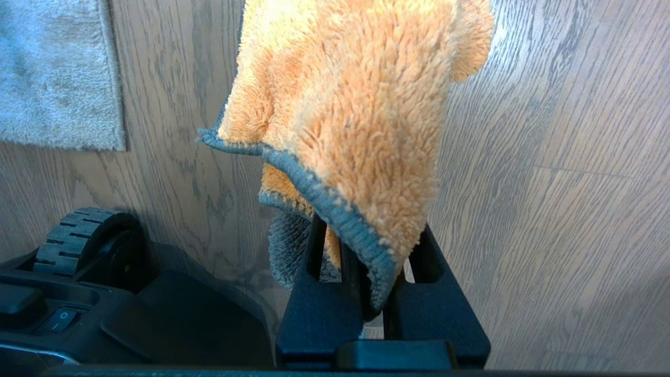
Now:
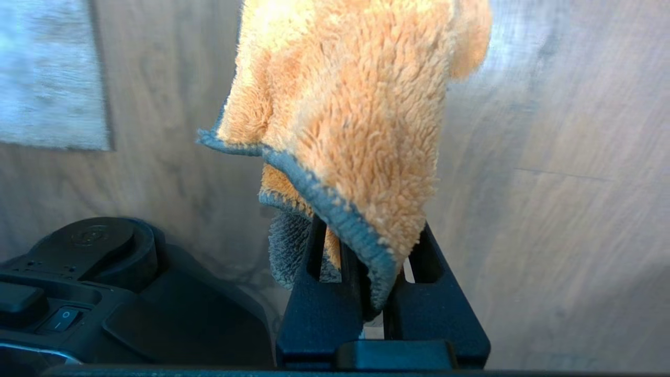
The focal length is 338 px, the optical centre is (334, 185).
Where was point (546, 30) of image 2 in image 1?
[565, 26]
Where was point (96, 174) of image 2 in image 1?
[110, 175]
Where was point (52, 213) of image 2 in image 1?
[65, 214]
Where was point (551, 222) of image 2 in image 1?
[568, 220]
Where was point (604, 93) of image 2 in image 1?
[624, 89]
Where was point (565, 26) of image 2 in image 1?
[585, 22]
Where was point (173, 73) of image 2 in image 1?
[189, 72]
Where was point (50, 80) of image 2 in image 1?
[66, 80]
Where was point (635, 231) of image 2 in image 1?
[654, 228]
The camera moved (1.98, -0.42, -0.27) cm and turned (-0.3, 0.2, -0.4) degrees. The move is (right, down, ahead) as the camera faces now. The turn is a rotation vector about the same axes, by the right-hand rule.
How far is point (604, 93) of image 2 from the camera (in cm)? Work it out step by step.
Same point in image 1: (624, 89)
Lens distortion: small
Corrected for the turn = (624, 89) rotated by (0.3, -0.2, 0.4) degrees = (623, 89)
Disparity in x = 623 − 604 = 19 px
Pixels from centre = 623 − 334 = 289 px
Depth = (focal length × move right − pixels from centre × move ahead) / disparity = (338 × 1.98 − 289 × (-0.27)) / 19 = (669.24 − (-78.03)) / 19 = 747.27 / 19 = 39.3 cm
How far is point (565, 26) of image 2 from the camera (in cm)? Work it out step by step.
Same point in image 1: (585, 22)
Lens distortion: small
Corrected for the turn = (585, 22) rotated by (0.3, -0.2, 0.4) degrees = (585, 22)
Disparity in x = 585 − 565 = 20 px
Pixels from centre = 585 − 334 = 251 px
Depth = (focal length × move right − pixels from centre × move ahead) / disparity = (338 × 1.98 − 251 × (-0.27)) / 20 = (669.24 − (-67.77)) / 20 = 737.01 / 20 = 36.9 cm
